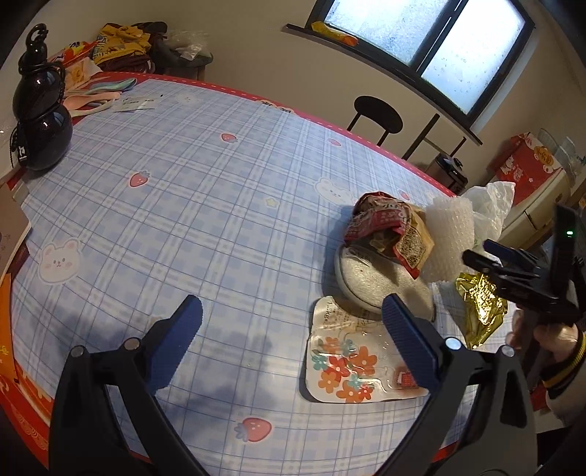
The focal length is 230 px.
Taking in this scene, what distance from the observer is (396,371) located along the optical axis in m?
0.191

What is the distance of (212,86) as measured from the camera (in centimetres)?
43.9

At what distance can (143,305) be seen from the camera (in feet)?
0.517

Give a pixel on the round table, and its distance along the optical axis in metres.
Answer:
[183,205], 0.230 metres

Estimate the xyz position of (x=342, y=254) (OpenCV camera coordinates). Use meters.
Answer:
(0.053, 0.021, 0.240)

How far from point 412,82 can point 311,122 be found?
104.4cm

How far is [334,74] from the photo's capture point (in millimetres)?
979

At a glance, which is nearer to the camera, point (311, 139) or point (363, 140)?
point (311, 139)

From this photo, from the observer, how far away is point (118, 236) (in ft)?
0.591

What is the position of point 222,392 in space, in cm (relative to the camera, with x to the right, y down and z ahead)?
(-5.7, 12.7, 14.2)

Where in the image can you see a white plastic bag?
(489,207)

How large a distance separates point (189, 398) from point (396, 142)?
1.616 metres

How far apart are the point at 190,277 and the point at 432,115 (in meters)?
1.604

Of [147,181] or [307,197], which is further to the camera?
[307,197]

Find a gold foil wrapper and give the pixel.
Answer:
(480, 309)

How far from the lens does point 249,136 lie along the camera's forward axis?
35.2cm

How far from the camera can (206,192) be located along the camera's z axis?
0.829 ft

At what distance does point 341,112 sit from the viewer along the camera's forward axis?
1168 mm

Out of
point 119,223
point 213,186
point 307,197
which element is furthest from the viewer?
point 307,197

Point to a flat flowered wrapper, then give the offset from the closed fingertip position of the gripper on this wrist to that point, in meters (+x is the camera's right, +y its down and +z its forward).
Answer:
(352, 361), offset (0.058, 0.088, 0.059)

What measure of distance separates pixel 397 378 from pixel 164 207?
12.42 inches

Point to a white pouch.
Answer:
[370, 282]
